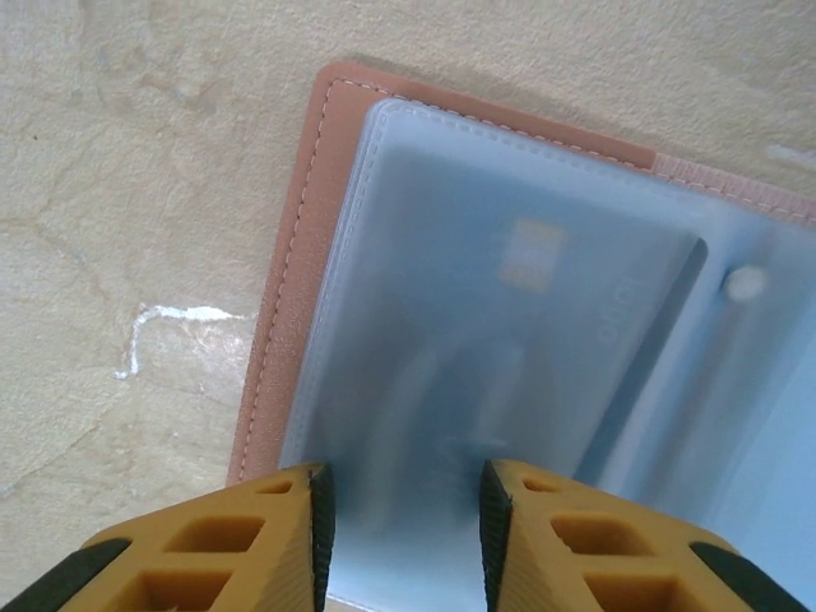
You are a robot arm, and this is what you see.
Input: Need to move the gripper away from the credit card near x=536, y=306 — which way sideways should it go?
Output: left
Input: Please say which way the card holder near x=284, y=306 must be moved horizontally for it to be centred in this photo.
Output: right
